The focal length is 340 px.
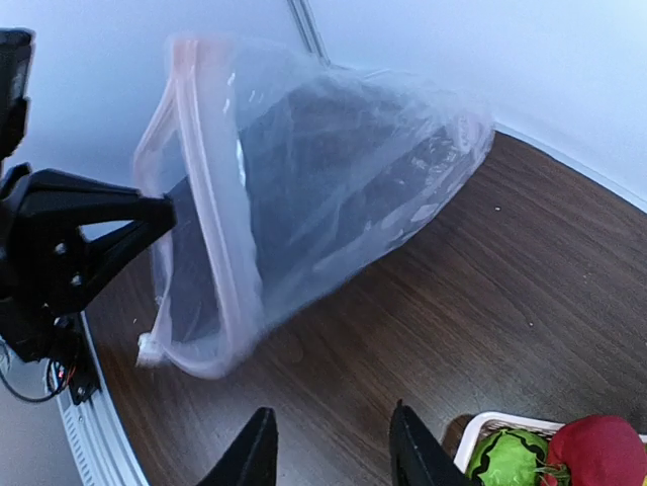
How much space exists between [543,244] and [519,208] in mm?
60

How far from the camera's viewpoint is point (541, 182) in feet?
1.313

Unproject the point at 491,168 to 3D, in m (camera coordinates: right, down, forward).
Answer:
(0.228, -0.101, 0.436)

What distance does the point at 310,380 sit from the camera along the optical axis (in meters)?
0.351

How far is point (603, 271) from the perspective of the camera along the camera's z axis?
0.311 m

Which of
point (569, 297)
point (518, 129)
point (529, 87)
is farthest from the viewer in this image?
point (518, 129)

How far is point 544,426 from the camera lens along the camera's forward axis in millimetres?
195

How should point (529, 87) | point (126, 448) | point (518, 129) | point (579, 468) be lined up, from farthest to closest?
point (518, 129) > point (529, 87) > point (126, 448) > point (579, 468)

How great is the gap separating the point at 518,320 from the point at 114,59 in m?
0.710

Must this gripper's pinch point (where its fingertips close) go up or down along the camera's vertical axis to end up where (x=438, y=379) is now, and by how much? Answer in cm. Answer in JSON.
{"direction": "down", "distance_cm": 8.4}

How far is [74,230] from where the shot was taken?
14.1cm

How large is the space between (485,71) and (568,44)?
0.149 m

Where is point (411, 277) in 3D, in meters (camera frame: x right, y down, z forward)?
(0.096, 0.042, 0.385)

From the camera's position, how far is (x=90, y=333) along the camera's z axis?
48.0 cm

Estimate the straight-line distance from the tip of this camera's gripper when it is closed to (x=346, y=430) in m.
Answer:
0.259

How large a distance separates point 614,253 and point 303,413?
409 millimetres

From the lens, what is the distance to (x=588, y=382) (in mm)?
258

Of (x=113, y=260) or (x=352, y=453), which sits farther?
(x=352, y=453)

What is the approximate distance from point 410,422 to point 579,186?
456 mm

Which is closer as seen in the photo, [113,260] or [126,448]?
[113,260]

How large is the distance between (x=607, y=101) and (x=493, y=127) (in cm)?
19.0

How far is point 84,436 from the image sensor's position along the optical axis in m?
0.370

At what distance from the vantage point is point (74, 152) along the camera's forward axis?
1.598ft

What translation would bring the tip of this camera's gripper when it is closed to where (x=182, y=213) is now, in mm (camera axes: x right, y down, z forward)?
(-80, -69, 81)

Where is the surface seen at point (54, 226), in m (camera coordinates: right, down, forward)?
(-0.125, -0.007, 0.122)

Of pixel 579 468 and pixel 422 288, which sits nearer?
pixel 579 468

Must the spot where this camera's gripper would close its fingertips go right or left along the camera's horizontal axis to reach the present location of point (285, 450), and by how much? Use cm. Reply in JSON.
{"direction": "left", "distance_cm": 4.7}
